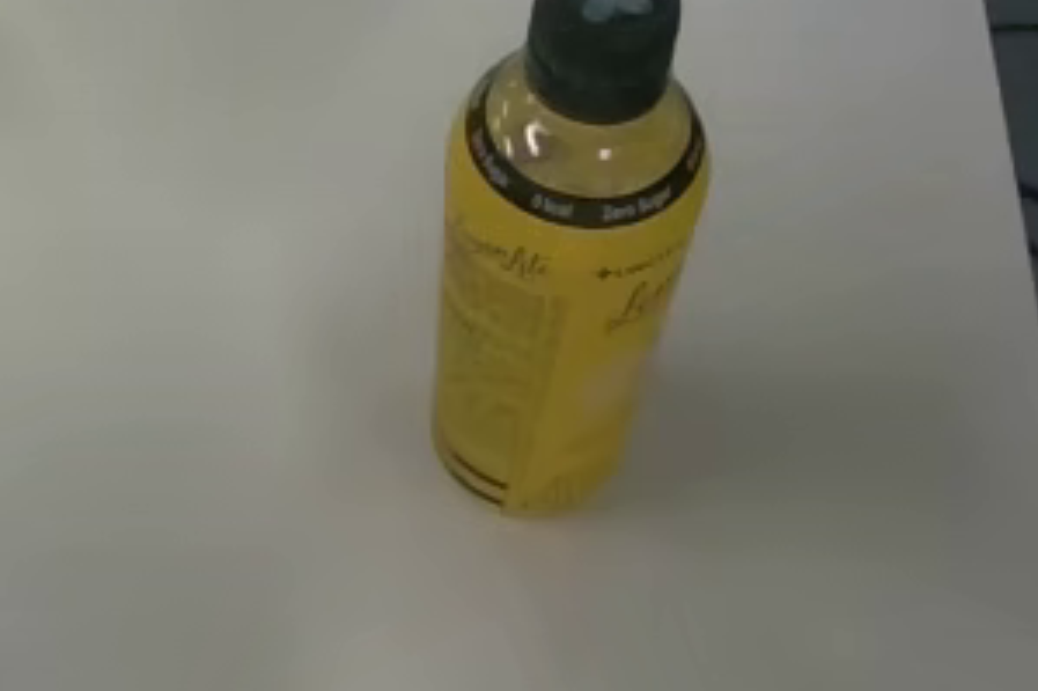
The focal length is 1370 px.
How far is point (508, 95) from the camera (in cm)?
30.6
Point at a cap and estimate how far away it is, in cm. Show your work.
Location: (598, 36)
Edges: (534, 20), (670, 47)
Span in pixels = √((670 − 534)² + (47 − 20)²) = 139 px
Physical span ≈ 2.8 cm
Distance from the camera = focal length × physical span ÷ span in pixels = 1370 × 2.8 ÷ 139 = 27.6 cm
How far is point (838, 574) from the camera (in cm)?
43.2
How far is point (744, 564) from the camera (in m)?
0.43
